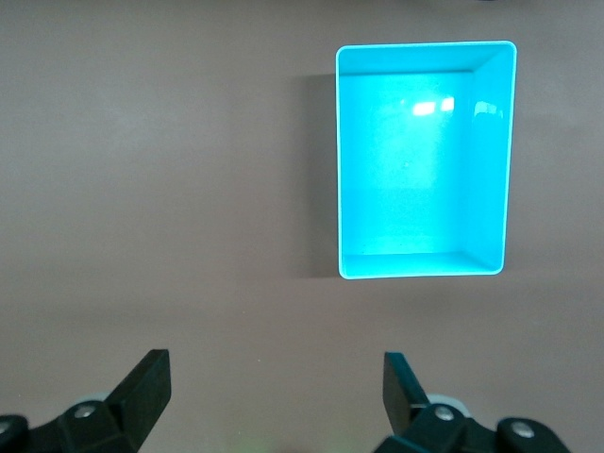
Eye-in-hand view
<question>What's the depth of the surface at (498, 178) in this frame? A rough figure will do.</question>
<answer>Around 53 cm.</answer>
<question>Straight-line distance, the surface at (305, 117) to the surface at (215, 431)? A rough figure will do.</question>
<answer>Around 60 cm.</answer>
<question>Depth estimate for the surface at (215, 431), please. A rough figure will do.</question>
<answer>Around 69 cm.</answer>
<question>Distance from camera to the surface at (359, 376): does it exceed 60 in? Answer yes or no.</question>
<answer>No.</answer>
